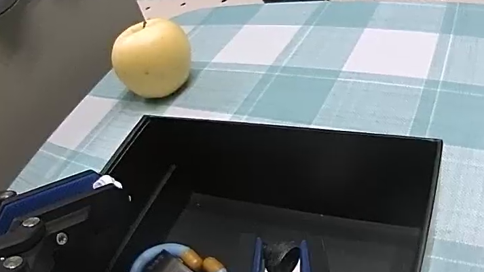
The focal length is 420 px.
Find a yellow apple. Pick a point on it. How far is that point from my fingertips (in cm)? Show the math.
Where the fingertips would meet: at (285, 254), depth ≈ 12.9 cm
Yellow apple: at (151, 53), depth ≈ 34.8 cm
Forward = object depth − fingertip depth = 34.8 − 12.9 = 21.9 cm
Right of the fingertips ≈ -11.6 cm
Down from the fingertips ≈ -11.2 cm
Distance = √(forward² + right² + down²) = √(21.9² + (-11.6)² + (-11.2)²) = 27.2 cm
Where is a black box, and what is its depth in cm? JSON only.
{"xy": [207, 185], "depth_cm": 26.6}
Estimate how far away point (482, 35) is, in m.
0.355
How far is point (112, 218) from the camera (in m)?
0.164
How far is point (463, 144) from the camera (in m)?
0.268
